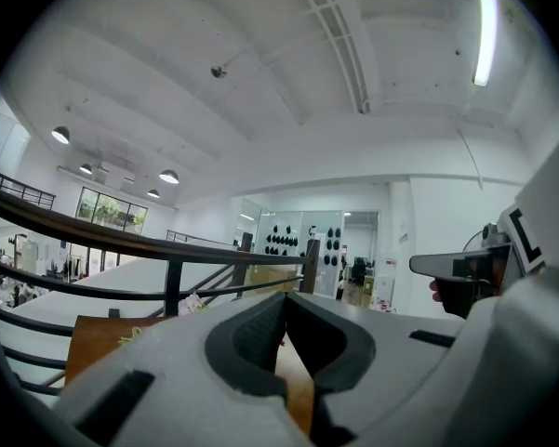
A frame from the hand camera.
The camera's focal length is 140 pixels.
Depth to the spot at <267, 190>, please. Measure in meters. 2.817 m
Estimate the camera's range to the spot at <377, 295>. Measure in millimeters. 2061 mm
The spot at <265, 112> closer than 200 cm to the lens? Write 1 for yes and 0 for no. 0
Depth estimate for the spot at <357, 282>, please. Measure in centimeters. 398.9 cm
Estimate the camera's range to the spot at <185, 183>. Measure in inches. 191.4 in
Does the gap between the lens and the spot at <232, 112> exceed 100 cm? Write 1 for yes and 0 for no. 1
